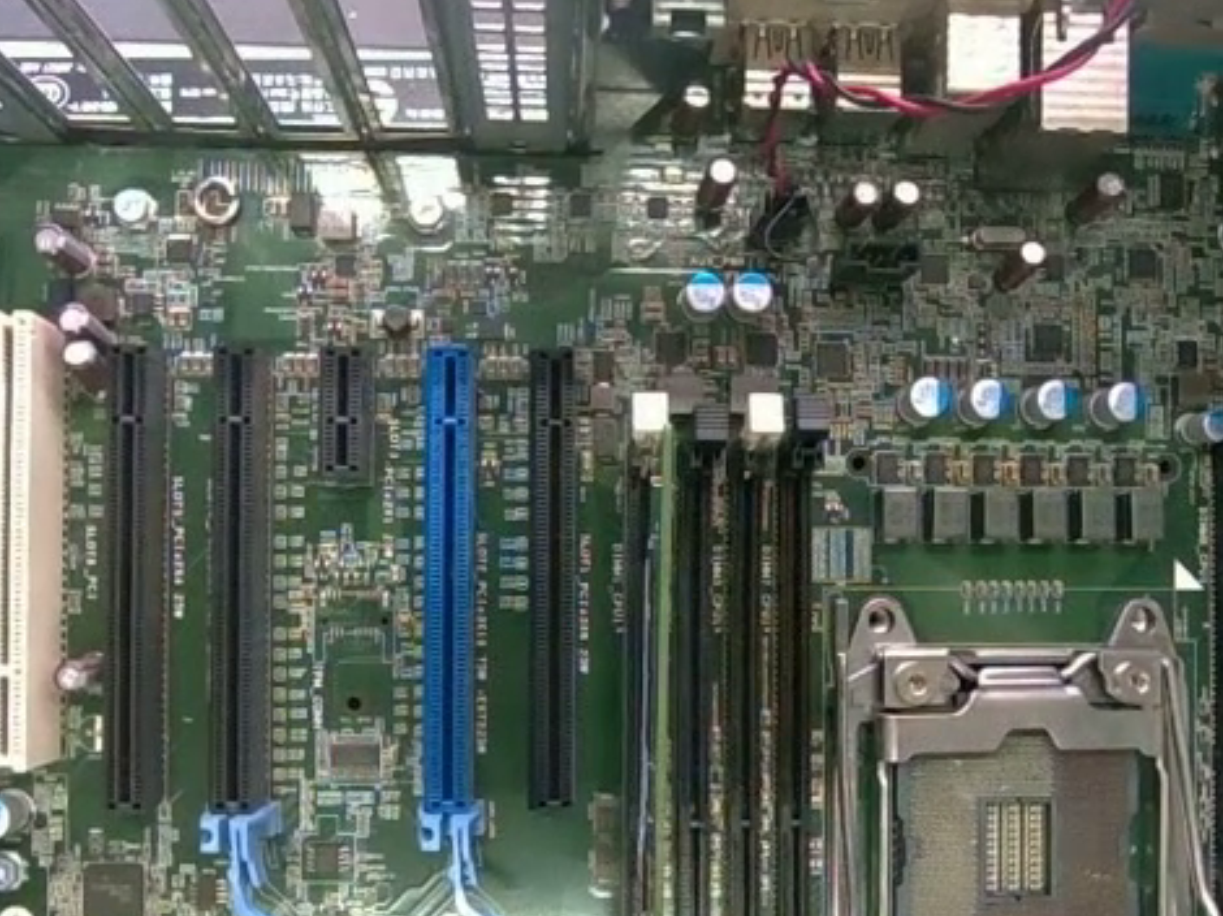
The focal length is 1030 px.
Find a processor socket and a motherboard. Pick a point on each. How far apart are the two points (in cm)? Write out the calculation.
Processor socket: pixel (1021, 906), depth ≈ 21.0 cm
Motherboard: pixel (657, 537), depth ≈ 20.4 cm
Gap across the image ≈ 10.7 cm
Depth gap = 21.0 − 20.4 = 0.6 cm
Distance = √(gap across the image² + depth gap²) = √(10.7² + 0.6²) = 10.7 cm
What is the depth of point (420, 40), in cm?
16.9
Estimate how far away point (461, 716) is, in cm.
20.2
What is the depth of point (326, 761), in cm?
20.6
